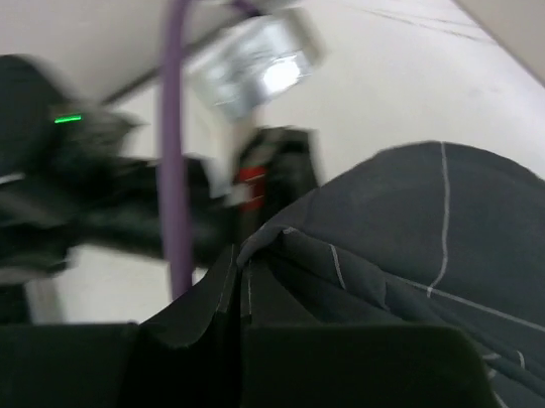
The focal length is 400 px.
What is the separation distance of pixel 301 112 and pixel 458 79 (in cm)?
20.4

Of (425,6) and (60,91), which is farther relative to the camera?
(425,6)

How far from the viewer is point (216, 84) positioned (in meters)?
0.149

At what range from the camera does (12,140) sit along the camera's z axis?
131mm

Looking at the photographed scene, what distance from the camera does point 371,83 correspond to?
53.3 centimetres

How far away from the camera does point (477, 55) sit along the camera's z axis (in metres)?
0.512

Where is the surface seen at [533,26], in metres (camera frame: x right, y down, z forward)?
(0.282, -0.192, 0.433)

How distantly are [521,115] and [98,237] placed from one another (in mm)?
490

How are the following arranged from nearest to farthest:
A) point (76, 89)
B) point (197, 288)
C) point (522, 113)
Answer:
1. point (197, 288)
2. point (522, 113)
3. point (76, 89)

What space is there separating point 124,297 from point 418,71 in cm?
48.8

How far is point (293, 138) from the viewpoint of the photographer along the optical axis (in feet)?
0.661

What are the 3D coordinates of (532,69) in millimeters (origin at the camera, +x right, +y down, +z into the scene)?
(306, -159, 471)

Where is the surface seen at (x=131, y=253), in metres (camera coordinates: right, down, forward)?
(-0.071, 0.025, 0.197)

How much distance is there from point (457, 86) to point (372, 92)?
10.4 centimetres

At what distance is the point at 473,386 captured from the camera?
31mm

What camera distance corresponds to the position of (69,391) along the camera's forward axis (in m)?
0.029

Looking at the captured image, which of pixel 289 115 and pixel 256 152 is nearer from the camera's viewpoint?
pixel 256 152

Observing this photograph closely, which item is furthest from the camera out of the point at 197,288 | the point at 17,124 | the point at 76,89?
the point at 76,89

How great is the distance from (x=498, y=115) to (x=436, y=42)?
13.1 centimetres

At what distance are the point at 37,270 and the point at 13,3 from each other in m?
0.497

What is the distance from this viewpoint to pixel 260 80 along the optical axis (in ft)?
0.480

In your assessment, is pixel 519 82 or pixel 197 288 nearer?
pixel 197 288

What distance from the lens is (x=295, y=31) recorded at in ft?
0.453
